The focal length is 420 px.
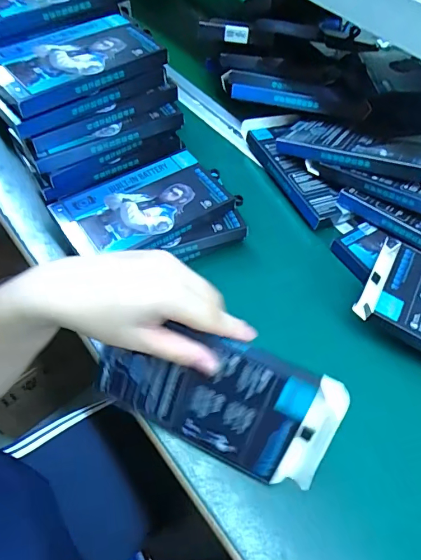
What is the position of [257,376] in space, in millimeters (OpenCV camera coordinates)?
(33, 69, 301)

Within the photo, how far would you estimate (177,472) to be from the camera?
33.7 centimetres

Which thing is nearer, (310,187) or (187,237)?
(187,237)

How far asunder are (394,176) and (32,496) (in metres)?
0.442

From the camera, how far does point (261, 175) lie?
1.789 feet

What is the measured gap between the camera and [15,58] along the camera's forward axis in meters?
0.430

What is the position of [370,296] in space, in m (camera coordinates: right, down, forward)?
(0.146, 0.015, 0.385)

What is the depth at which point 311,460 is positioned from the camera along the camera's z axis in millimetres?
321

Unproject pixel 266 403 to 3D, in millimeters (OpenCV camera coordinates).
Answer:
(40, 90, 306)

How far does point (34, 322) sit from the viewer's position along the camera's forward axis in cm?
30.0

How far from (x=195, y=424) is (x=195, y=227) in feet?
0.639

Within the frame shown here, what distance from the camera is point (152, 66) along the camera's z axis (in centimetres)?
44.5

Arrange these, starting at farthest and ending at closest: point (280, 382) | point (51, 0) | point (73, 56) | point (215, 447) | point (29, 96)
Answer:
point (51, 0) → point (73, 56) → point (29, 96) → point (215, 447) → point (280, 382)

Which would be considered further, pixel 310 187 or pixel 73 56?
pixel 310 187

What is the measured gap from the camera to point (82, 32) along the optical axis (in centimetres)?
46.0

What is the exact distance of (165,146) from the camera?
19.53 inches

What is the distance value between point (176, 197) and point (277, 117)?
0.725 feet

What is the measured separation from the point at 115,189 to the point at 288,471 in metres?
0.313

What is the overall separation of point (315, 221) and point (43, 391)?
0.731m

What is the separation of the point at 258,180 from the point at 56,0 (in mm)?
303

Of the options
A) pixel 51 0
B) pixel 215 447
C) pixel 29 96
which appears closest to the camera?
pixel 215 447

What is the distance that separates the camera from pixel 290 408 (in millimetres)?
299

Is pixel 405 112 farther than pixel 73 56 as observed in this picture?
Yes
